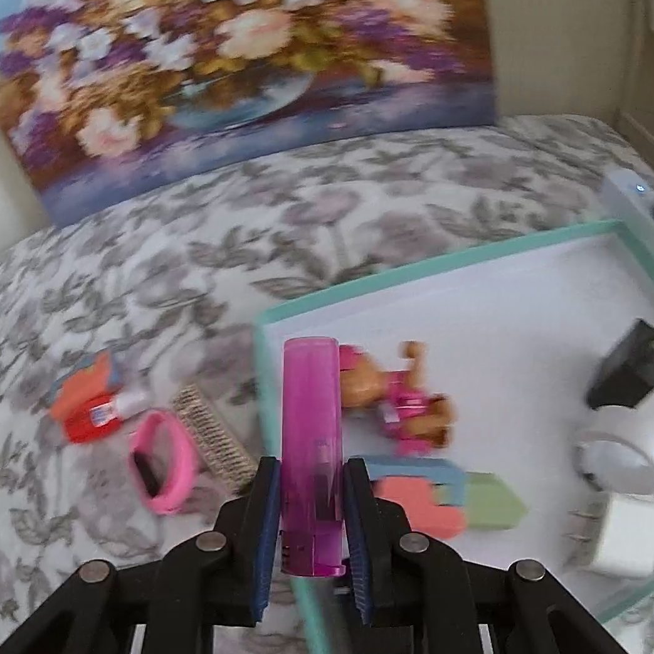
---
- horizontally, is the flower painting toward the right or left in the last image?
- Left.
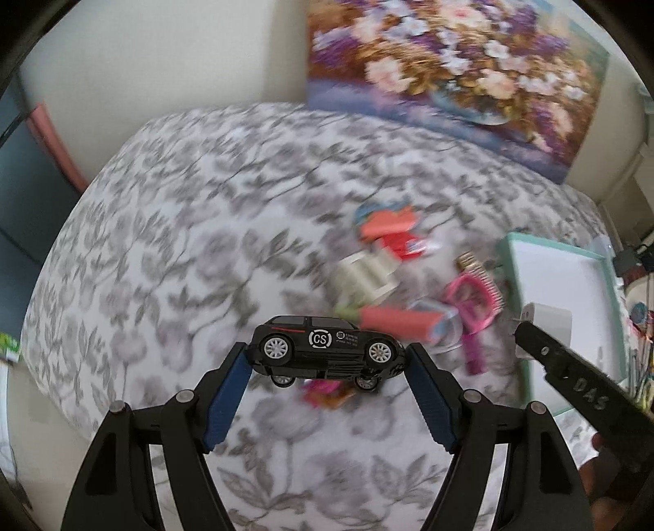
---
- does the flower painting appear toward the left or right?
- Right.
